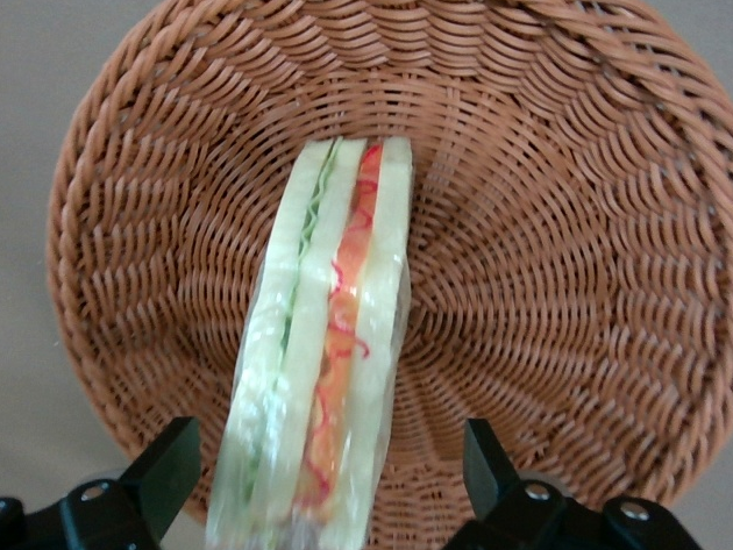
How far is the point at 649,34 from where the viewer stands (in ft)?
0.464

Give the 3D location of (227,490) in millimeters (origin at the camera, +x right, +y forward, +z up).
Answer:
(-42, 135, -65)

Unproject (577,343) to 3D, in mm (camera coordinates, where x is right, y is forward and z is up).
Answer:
(104, 221, -34)

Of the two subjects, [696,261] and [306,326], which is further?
[696,261]

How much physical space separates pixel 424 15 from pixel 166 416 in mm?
225

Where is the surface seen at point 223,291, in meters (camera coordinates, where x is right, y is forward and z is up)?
(-0.075, 0.237, -0.009)

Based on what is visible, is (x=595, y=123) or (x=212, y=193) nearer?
(x=595, y=123)

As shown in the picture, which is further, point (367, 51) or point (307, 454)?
point (367, 51)

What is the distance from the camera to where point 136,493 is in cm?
11.1

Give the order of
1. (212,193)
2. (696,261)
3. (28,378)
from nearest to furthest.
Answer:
(696,261), (212,193), (28,378)

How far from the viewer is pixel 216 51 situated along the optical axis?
0.562 feet

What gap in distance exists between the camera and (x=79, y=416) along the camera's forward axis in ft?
0.959

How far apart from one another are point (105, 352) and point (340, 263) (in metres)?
0.141

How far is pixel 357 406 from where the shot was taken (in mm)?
143

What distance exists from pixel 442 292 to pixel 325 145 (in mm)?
90

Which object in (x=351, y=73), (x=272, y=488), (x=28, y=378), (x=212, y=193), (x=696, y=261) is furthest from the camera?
(x=28, y=378)

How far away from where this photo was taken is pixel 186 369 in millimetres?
250

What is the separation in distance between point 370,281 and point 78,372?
15.9 centimetres

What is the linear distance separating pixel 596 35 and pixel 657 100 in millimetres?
30

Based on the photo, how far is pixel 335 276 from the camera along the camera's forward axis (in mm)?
154

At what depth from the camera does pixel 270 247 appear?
16.4 centimetres

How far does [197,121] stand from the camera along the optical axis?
0.197 m

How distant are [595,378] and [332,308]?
15.2 cm
